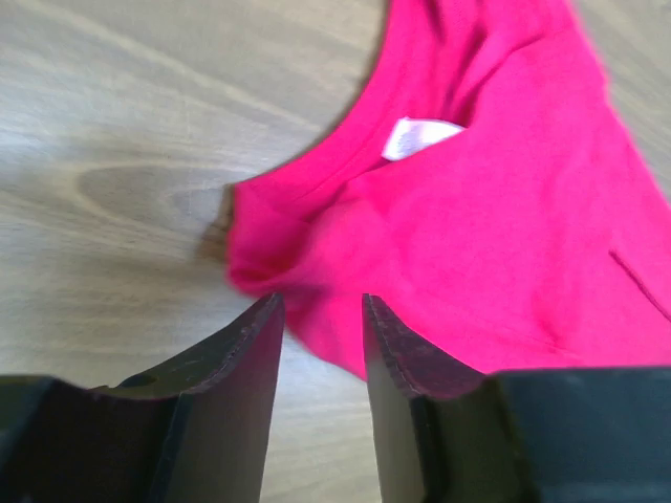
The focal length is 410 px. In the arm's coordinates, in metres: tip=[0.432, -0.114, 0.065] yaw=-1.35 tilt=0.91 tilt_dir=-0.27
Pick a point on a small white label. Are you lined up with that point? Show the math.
Small white label: pixel (413, 135)
Spot straight below the gripper: (282, 286)
Gap right in the image ≈ 0.076 m
Gap up in the image ≈ 0.071 m
Image right, in the arm's axes = (cos(yaw), sin(yaw)) = (cos(-1.35), sin(-1.35)) = (0.219, -0.976)
Image up, in the arm's axes = (-sin(yaw), cos(yaw)) = (0.976, 0.219)
Move = gap right × image right + gap up × image up = 0.076 × (0.219, -0.976) + 0.071 × (0.976, 0.219) = (0.086, -0.059) m
Target = tip + move = (0.432, -0.114) + (0.086, -0.059) = (0.518, -0.173) m
Length of the move = √(0.086² + (-0.059)²) = 0.104 m
Lined up (within 0.02 m)? 0.104 ≥ 0.02, so no
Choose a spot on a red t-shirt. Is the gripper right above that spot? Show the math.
Red t-shirt: pixel (514, 240)
Spot straight below the gripper: (282, 286)
Gap right in the image ≈ 0.172 m
Gap up in the image ≈ 0.012 m
Image right, in the arm's axes = (cos(yaw), sin(yaw)) = (cos(-1.35), sin(-1.35)) = (0.219, -0.976)
Image up, in the arm's axes = (-sin(yaw), cos(yaw)) = (0.976, 0.219)
Move = gap right × image right + gap up × image up = 0.172 × (0.219, -0.976) + 0.012 × (0.976, 0.219) = (0.049, -0.165) m
Target = tip + move = (0.432, -0.114) + (0.049, -0.165) = (0.481, -0.279) m
Length of the move = √(0.049² + (-0.165)²) = 0.172 m
Lined up (within 0.02 m)? 0.172 ≥ 0.02, so no
